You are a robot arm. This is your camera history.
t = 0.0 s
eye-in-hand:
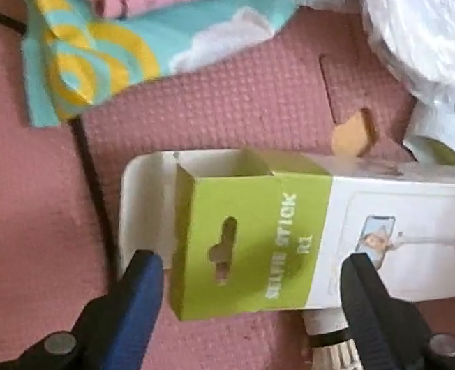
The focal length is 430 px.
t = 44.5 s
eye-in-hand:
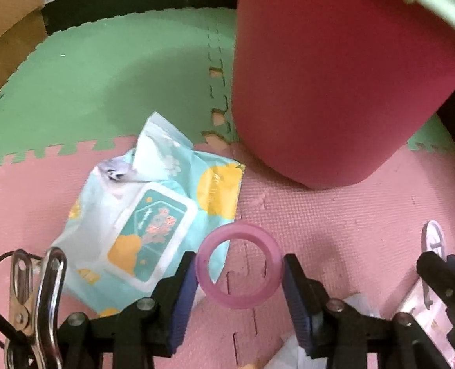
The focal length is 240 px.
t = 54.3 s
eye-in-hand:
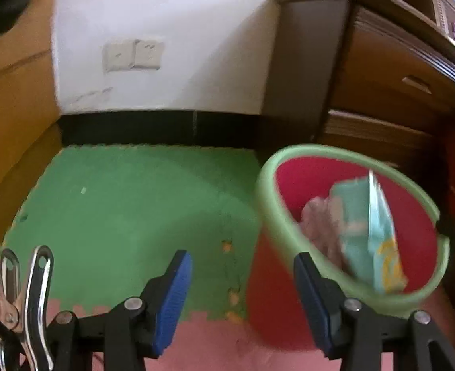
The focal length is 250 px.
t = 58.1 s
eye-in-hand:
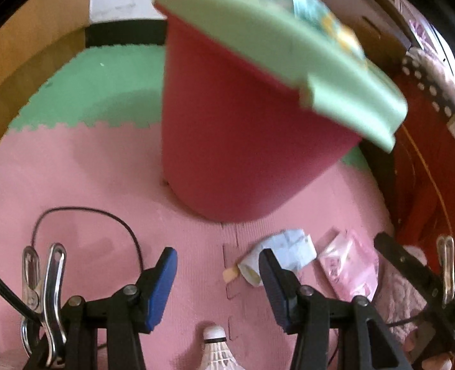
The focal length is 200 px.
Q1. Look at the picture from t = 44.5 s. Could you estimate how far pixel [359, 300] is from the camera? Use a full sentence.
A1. Pixel [359, 300] lies at roughly 19.6 cm from the camera.

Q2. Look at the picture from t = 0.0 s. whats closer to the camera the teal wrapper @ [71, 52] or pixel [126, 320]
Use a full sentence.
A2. Measured from the camera, the closer of the teal wrapper @ [71, 52] and pixel [126, 320] is pixel [126, 320].

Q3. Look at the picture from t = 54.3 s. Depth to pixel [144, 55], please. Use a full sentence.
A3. From the lens, pixel [144, 55] is about 59.9 cm away.

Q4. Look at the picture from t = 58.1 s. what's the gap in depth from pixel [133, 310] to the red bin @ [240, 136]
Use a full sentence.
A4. Seen from the camera, the red bin @ [240, 136] lies further off than pixel [133, 310] by about 6.7 cm.

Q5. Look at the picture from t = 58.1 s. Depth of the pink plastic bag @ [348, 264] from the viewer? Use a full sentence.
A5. Looking through the camera, the pink plastic bag @ [348, 264] is about 25.3 cm away.

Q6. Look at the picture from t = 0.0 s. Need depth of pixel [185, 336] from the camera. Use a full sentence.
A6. Pixel [185, 336] lies at roughly 17.8 cm from the camera.

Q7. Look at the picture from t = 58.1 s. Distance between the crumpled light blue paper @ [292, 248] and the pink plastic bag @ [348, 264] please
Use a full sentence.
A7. From the crumpled light blue paper @ [292, 248] to the pink plastic bag @ [348, 264] it is 11.0 cm.

